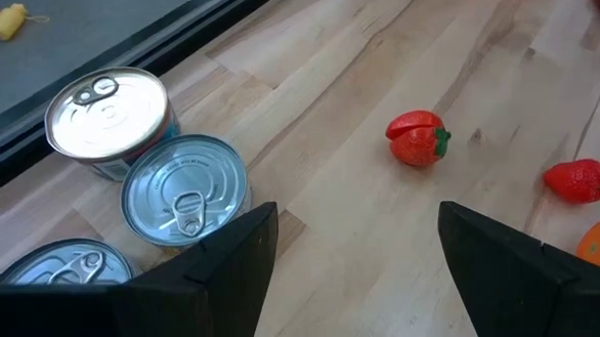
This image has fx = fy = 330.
If the small red tomato-like fruit seen at <417, 118> tows the strawberry seen at <579, 179> behind it, which way is the pair heading in the image, left or right?
A) right
B) left

B)

To protect a centred gripper from the strawberry seen at <579, 179>, on which side should a bumper pad go, left or right?
A) left
B) right

B)

If y counts upward from the bottom of the image, does max(y of the small red tomato-like fruit seen at <417, 118>, y of the strawberry seen at <579, 179>) equal the y of the small red tomato-like fruit seen at <417, 118>?
A) no
B) yes

B)

If the image is revealed gradually from the bottom up, which of the strawberry seen at <579, 179> or the small red tomato-like fruit seen at <417, 118> appears last?
A) the small red tomato-like fruit
B) the strawberry

A)

